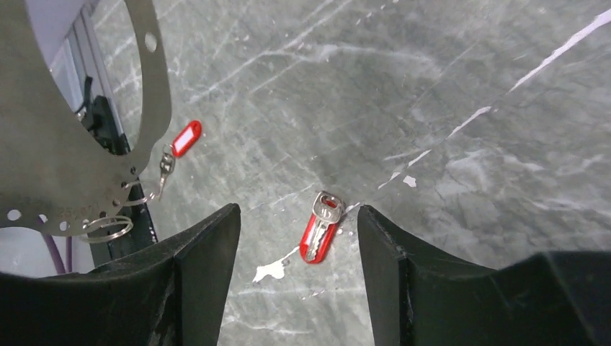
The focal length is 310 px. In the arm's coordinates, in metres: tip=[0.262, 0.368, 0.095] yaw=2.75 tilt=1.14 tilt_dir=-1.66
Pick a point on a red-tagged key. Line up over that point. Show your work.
Red-tagged key: pixel (327, 208)
Spot straight below the gripper: (365, 215)
Error right in the image ≈ -0.027 m
Error up in the image ≈ 0.006 m
Image right, in the arm's axes = (cos(yaw), sin(yaw)) = (cos(2.75), sin(2.75)) = (-0.924, 0.382)
Image up, in the arm's axes = (-sin(yaw), cos(yaw)) = (-0.382, -0.924)
Move = error right * image right + error up * image up = -0.027 * (-0.924, 0.382) + 0.006 * (-0.382, -0.924) = (0.023, -0.016) m
New position = tip + move = (0.262, 0.368) + (0.023, -0.016) = (0.285, 0.352) m
Distance to move = sqrt(0.023^2 + (-0.016)^2) = 0.028 m
Lined up to begin with (within 0.02 m)? 0.028 >= 0.02, so no
